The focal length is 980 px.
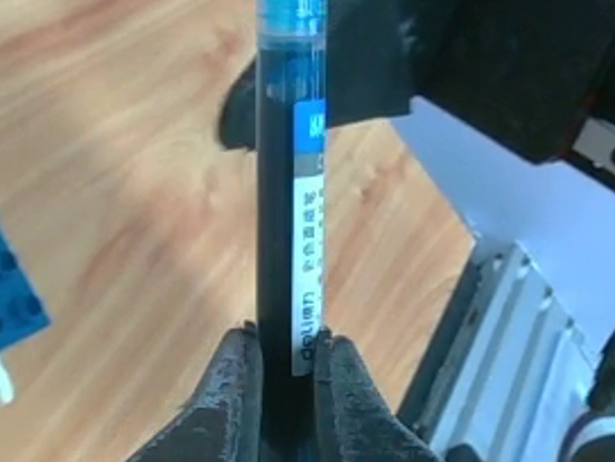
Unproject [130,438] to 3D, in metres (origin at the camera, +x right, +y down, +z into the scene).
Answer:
(-0.069, 0.080, 0.378)

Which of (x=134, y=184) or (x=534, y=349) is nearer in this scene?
(x=134, y=184)

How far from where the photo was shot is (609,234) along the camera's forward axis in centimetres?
68.3

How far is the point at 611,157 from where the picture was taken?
23.1 centimetres

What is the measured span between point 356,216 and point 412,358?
87mm

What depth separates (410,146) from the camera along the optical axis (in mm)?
691

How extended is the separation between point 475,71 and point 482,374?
385 millimetres

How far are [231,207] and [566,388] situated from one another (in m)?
0.31

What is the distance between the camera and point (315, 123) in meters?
0.13

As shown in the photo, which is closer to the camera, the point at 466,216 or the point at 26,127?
the point at 26,127

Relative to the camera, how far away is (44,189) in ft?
1.31

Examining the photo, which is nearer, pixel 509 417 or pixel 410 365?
pixel 410 365

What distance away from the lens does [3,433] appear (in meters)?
0.34

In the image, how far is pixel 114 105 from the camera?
0.45 m

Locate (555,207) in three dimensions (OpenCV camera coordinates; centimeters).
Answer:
(17.3, -1.7, 68.6)

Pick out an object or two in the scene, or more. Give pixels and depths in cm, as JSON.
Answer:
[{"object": "blue pen", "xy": [292, 200], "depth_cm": 12.8}]

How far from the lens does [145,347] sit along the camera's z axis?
1.326 feet

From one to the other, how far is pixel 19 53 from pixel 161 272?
0.369 ft
